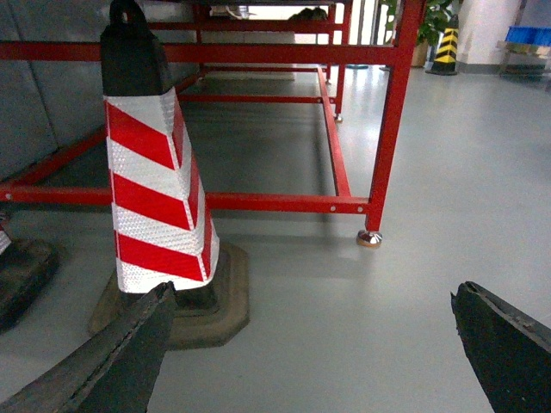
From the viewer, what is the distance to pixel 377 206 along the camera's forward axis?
3.328ft

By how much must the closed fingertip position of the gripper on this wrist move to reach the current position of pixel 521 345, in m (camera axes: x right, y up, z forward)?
(0.041, -0.005, -0.029)

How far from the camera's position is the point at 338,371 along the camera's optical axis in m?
0.708

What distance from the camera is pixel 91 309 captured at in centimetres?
84.3

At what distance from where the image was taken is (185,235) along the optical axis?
71.5 centimetres

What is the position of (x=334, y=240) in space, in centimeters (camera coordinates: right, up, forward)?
(16.8, -8.5, 110.4)

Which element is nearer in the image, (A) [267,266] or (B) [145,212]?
(B) [145,212]

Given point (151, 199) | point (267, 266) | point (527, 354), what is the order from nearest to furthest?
point (527, 354), point (151, 199), point (267, 266)

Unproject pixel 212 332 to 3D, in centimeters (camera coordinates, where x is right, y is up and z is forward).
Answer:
(-15.2, -26.1, 75.5)

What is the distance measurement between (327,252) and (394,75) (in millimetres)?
521

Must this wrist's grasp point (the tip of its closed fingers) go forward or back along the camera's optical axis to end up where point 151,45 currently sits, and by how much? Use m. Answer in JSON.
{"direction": "forward", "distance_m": 0.482}

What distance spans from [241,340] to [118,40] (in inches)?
24.91

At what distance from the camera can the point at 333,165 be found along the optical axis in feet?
4.185

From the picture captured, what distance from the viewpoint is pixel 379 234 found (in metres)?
1.084

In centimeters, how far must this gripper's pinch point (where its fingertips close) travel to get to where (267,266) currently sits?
90.3

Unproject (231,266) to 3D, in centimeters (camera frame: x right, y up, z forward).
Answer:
(-13.8, -14.4, 94.4)

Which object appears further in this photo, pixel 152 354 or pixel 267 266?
pixel 267 266

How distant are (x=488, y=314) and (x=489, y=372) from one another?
0.60 inches

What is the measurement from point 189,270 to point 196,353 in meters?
0.178

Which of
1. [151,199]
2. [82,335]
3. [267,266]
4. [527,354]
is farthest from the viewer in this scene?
[267,266]

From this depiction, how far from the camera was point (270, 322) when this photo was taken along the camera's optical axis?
0.815 m

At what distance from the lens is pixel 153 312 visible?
8.8 cm

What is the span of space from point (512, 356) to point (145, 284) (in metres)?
0.764

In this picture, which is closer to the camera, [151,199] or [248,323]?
[151,199]

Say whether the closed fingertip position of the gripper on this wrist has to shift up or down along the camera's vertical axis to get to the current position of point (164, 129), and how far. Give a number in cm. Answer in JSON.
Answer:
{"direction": "up", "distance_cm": 17.7}

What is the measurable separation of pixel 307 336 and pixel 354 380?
0.451 ft

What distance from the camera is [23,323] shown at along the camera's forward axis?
2.650 ft
